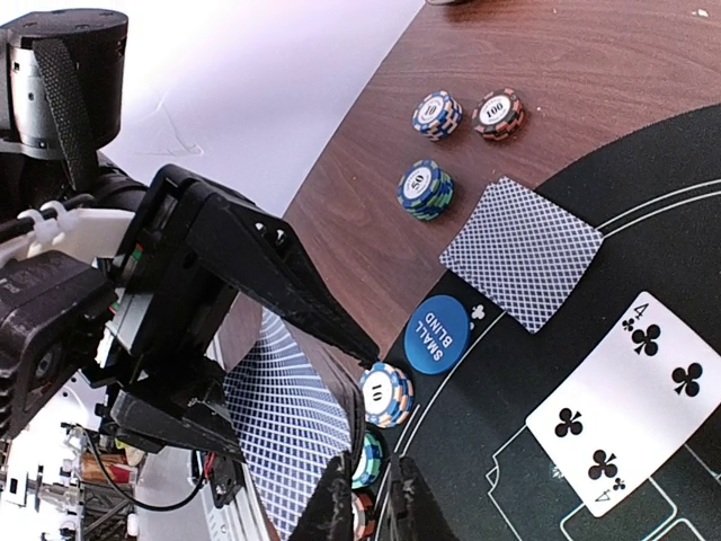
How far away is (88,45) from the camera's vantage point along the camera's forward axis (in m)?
0.104

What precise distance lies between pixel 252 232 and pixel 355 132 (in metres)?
0.325

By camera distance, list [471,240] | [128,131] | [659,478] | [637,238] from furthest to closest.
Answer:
[128,131]
[471,240]
[637,238]
[659,478]

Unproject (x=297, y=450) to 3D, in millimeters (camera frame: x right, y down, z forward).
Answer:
(-22, 58, 112)

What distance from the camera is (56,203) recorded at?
88 mm

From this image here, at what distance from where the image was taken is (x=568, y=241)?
0.179 metres

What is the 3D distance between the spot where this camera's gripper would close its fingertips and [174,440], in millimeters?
88

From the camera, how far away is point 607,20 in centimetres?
19.8

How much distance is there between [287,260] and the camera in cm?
16.3

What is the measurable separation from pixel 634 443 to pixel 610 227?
0.105m

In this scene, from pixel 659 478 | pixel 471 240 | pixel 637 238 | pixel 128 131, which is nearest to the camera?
pixel 659 478

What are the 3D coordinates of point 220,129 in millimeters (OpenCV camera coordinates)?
(-193, -183, 459)

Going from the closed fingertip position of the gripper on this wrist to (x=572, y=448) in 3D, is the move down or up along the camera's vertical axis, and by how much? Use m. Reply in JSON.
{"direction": "down", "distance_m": 0.027}

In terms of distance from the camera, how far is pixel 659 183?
0.490 ft

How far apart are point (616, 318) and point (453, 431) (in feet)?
0.346

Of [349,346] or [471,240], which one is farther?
[471,240]

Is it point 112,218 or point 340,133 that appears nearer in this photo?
point 112,218

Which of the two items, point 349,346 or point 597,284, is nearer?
point 349,346

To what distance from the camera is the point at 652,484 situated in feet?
0.357

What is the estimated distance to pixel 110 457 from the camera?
68.2 cm

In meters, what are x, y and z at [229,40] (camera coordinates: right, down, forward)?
(-0.172, -0.286, 0.402)

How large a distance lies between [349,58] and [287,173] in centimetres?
18.0

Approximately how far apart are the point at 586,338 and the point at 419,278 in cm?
12.6

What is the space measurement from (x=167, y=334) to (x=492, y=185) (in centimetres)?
20.3

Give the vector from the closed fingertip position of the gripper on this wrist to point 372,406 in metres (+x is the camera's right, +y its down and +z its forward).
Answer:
(0.002, 0.034, 0.142)

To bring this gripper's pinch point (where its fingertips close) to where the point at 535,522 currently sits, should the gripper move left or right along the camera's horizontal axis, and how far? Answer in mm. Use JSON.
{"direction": "right", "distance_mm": 78}

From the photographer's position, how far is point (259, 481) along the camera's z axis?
0.115 m
